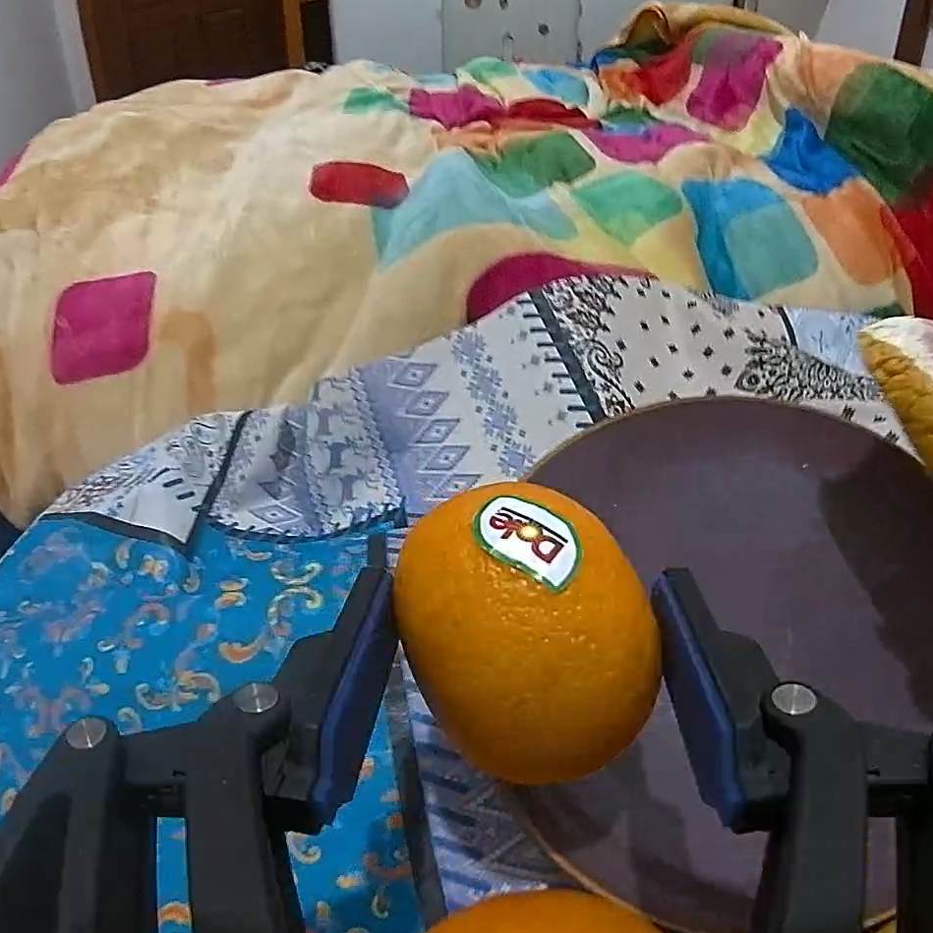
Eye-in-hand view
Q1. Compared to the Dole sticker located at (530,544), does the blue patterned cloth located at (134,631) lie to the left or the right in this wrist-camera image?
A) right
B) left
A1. B) left

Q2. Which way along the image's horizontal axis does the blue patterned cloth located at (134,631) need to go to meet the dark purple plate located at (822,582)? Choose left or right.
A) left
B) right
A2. B) right

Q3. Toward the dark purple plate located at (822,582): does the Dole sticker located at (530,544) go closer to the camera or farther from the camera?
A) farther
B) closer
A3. A) farther

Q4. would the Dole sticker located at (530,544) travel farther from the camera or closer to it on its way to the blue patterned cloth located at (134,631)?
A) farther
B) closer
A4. A) farther

